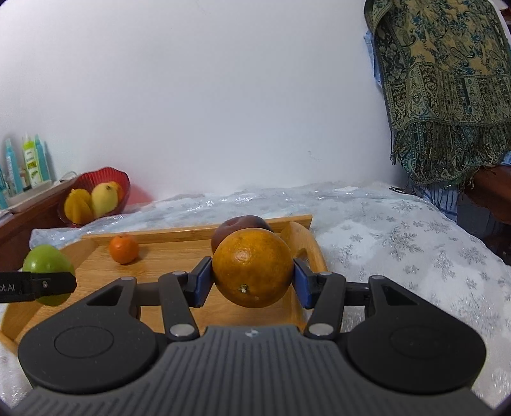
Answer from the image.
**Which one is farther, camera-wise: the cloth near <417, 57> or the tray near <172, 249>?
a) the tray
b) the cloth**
b

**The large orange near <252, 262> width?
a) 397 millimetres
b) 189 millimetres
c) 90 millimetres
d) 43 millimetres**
d

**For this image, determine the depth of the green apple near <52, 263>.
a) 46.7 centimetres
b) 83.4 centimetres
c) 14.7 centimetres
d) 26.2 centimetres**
c

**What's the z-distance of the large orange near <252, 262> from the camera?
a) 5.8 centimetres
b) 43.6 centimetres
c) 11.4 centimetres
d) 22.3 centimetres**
c

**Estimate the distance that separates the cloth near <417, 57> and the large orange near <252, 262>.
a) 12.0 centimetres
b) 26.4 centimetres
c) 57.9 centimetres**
c

